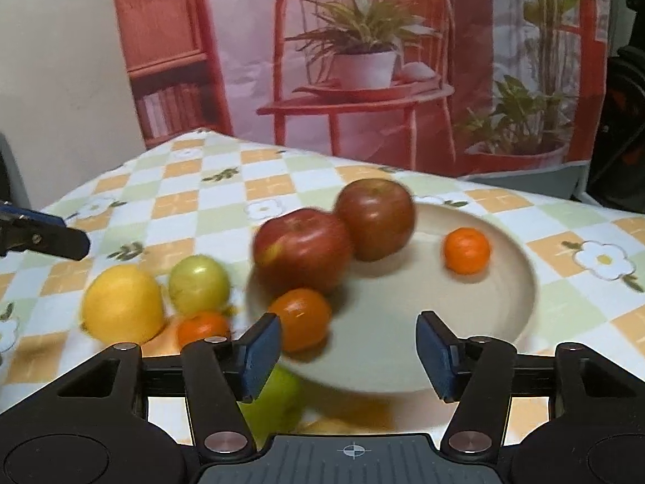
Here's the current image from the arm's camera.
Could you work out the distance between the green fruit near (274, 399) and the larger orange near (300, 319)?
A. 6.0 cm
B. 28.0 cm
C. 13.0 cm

A. 6.0 cm

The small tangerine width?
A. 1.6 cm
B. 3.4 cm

B. 3.4 cm

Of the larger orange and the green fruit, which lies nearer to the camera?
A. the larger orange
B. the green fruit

B. the green fruit

